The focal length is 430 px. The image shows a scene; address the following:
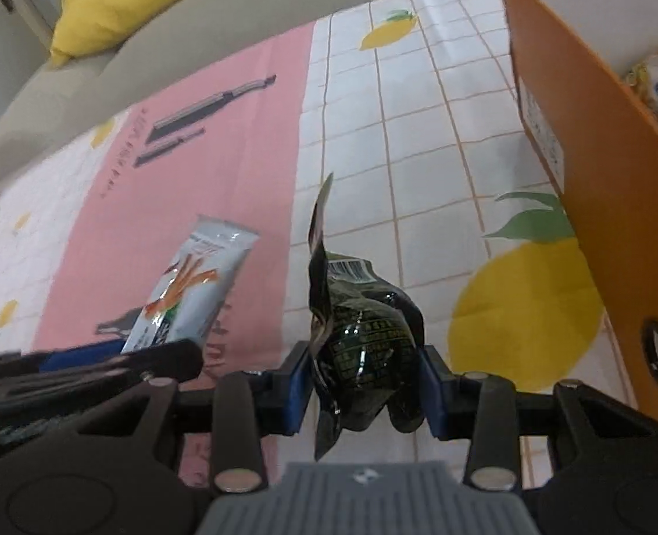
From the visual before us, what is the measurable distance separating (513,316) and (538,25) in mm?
135

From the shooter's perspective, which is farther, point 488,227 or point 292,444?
point 488,227

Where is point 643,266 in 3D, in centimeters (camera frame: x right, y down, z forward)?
(10.5, 0.1, 11.9)

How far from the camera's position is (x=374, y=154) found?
293 mm

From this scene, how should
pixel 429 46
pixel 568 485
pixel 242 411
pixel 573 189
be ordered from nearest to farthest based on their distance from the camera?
pixel 568 485 < pixel 242 411 < pixel 573 189 < pixel 429 46

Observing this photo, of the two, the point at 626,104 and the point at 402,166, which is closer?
the point at 626,104

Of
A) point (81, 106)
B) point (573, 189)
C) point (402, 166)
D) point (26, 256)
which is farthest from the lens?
point (81, 106)

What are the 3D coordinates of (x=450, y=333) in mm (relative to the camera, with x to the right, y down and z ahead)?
(58, 32, 204)

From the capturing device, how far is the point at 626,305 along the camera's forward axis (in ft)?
0.476

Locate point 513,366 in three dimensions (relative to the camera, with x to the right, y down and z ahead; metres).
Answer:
(0.083, 0.046, 0.182)

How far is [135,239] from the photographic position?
1.185ft

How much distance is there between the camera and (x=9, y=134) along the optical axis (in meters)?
0.739

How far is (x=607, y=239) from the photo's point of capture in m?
0.150

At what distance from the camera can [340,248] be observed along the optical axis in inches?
10.24

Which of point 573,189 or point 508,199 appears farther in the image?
point 508,199

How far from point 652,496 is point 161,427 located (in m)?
0.082

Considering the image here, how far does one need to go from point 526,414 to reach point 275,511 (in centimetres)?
5.7

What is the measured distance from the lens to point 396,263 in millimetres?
239

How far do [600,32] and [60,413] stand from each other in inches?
11.86

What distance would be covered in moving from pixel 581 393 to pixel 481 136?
0.223 meters

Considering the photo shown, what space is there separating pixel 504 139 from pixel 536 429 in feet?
0.720

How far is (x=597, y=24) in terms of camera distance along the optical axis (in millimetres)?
182

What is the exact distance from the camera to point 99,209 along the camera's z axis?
428 millimetres
